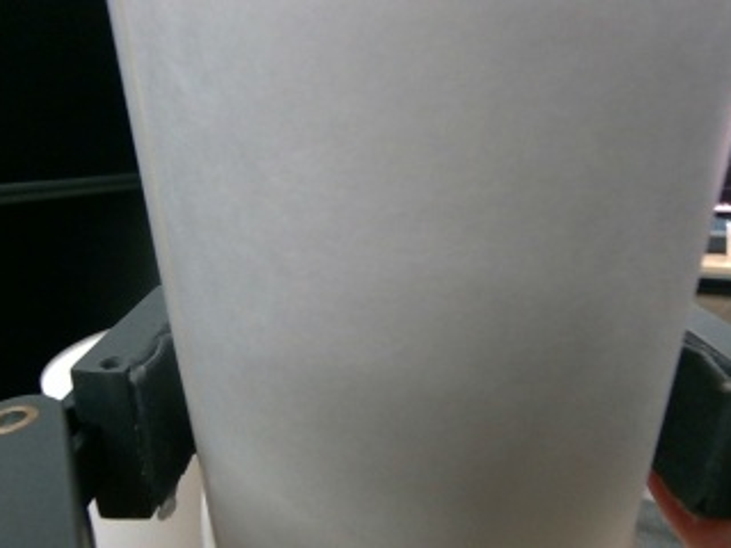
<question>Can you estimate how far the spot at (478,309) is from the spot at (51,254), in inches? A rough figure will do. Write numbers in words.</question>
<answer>forty-nine inches</answer>
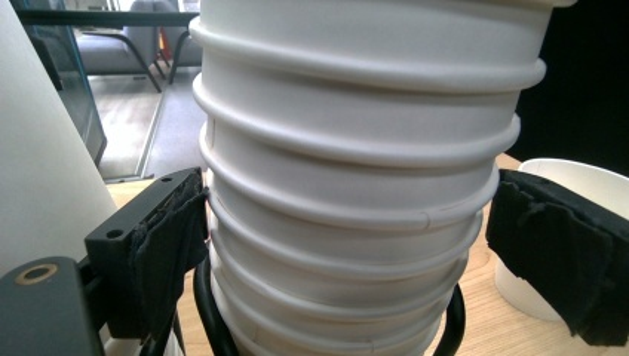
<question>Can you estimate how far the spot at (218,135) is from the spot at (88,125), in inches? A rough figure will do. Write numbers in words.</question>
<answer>seventy-five inches</answer>
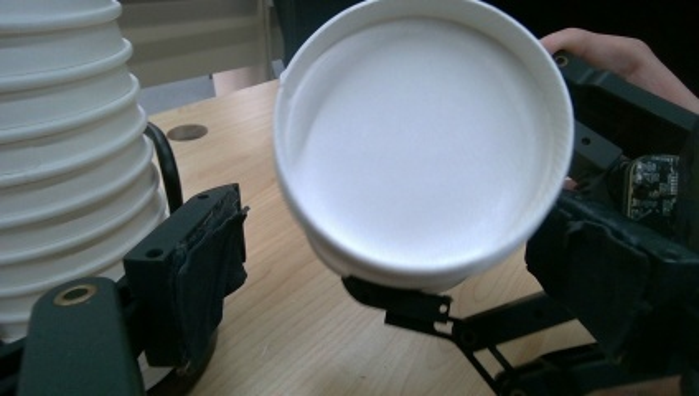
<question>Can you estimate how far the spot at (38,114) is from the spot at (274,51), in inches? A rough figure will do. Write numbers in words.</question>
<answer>seventy-six inches</answer>
